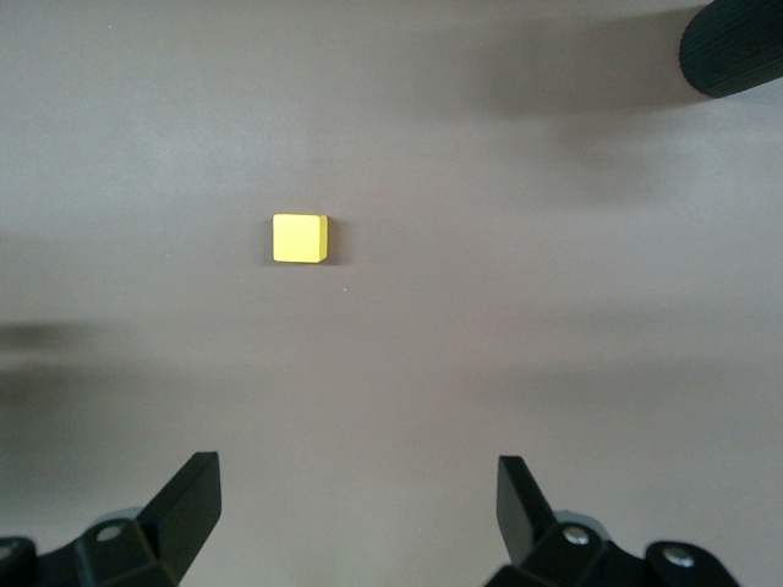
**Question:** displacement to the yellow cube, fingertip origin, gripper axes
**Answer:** Left: 8.5 cm, then up: 8.3 cm, then forward: 34.5 cm

